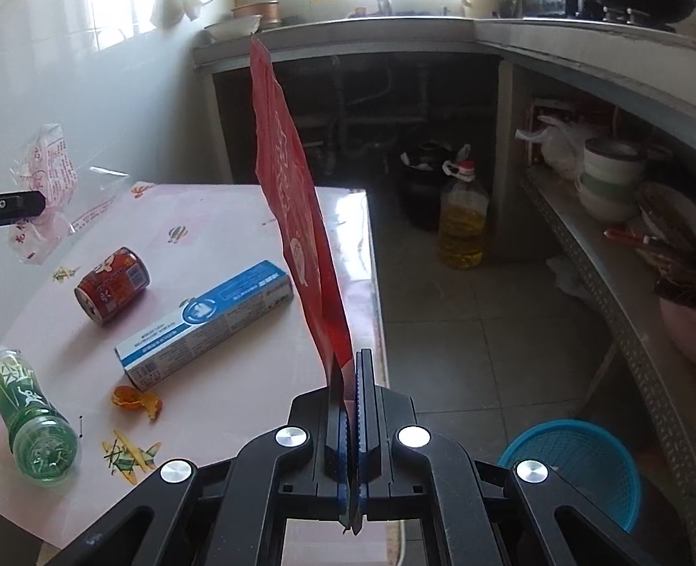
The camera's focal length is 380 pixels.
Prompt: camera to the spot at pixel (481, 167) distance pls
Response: Maybe 116.0cm.

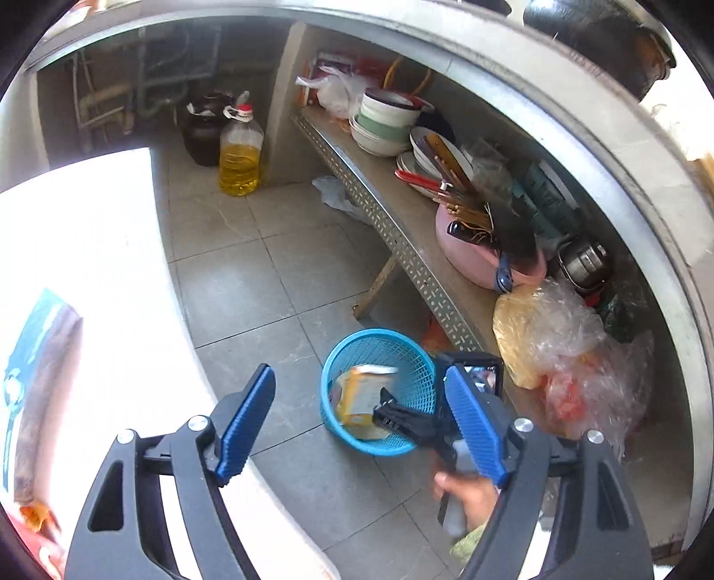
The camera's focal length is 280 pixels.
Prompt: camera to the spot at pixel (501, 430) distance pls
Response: Maybe 7.2cm.

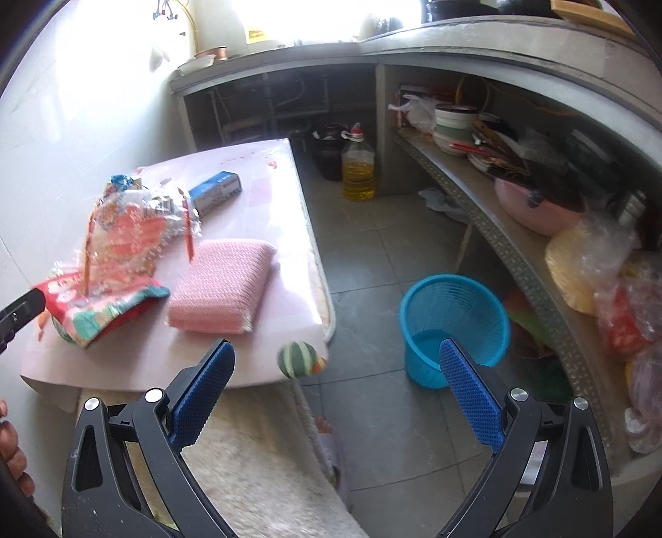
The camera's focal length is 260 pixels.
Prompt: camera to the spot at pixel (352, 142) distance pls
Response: Maybe 104.6cm.

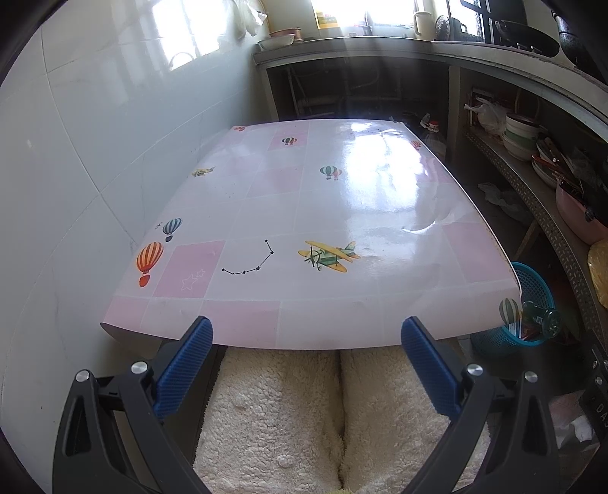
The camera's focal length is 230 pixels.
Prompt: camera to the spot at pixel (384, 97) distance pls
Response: Maybe 120.3cm.

